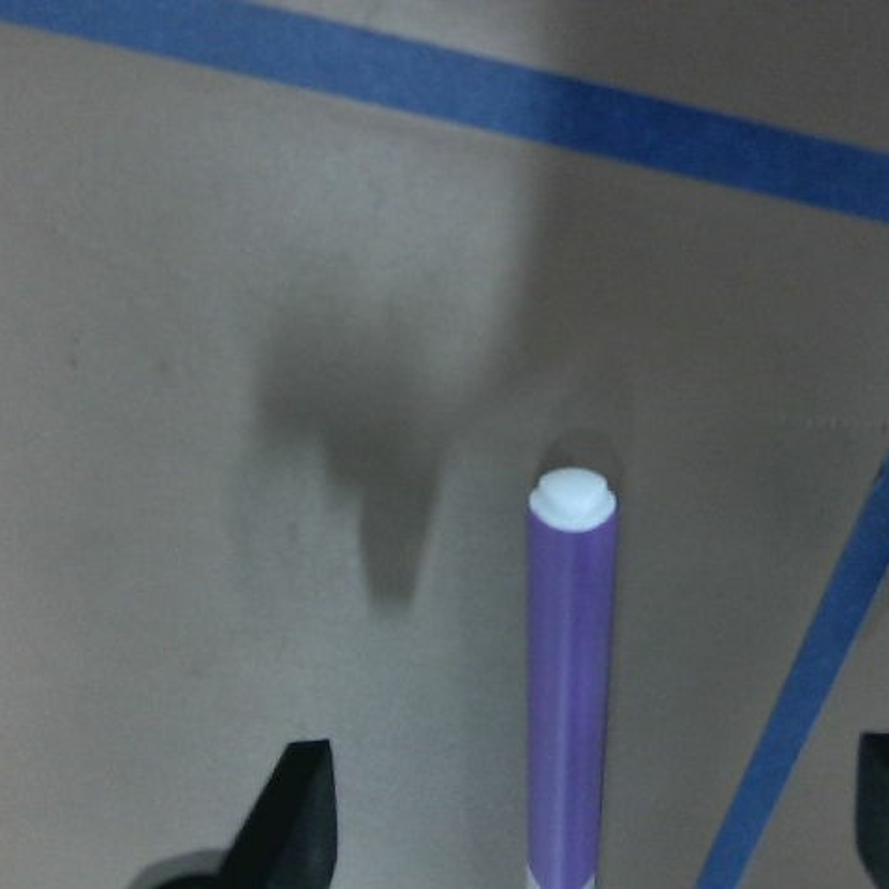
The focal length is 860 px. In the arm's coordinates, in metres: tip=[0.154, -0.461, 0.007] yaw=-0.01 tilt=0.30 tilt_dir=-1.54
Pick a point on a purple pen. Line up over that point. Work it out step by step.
Purple pen: at (571, 686)
Going straight down, the gripper lands at: (585, 711)
Error right in the image ≈ -0.003 m
Error up in the image ≈ 0.007 m
Image right, in the arm's axes = (cos(yaw), sin(yaw)) = (cos(-0.01), sin(-0.01)) = (1.000, -0.010)
Image up, in the arm's axes = (-sin(yaw), cos(yaw)) = (0.010, 1.000)
Move = error right * image right + error up * image up = -0.003 * (1.000, -0.010) + 0.007 * (0.010, 1.000) = (-0.003, 0.007) m
New position = tip + move = (0.154, -0.461) + (-0.003, 0.007) = (0.151, -0.454) m
Distance to move = sqrt((-0.003)^2 + 0.007^2) = 0.008 m
Lined up already (within 0.02 m)? 0.008 < 0.02, so yes
